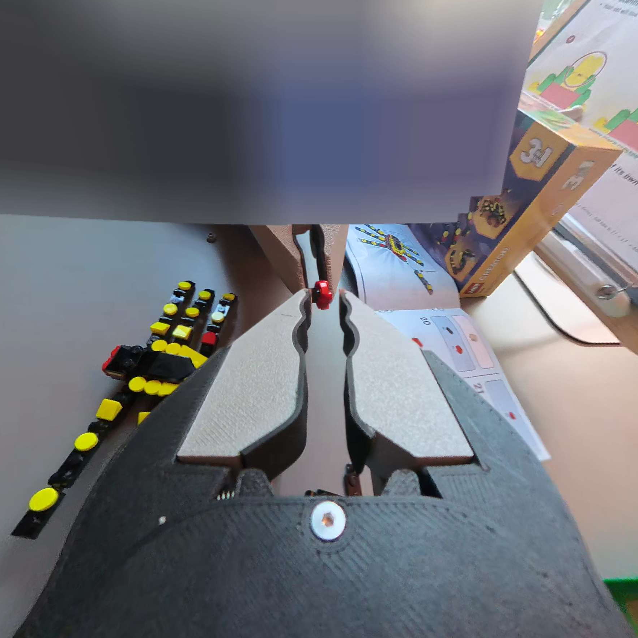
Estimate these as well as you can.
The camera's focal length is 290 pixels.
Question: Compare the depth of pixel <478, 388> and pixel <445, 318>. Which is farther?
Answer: pixel <445, 318>

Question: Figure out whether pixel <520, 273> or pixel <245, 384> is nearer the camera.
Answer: pixel <245, 384>

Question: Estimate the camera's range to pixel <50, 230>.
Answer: 0.238 m

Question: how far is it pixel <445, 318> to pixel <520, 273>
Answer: 0.148 m

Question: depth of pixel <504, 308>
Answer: 0.286 m

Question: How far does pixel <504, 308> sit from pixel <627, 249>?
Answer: 0.096 m

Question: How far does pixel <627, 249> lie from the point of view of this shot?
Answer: 0.215 m

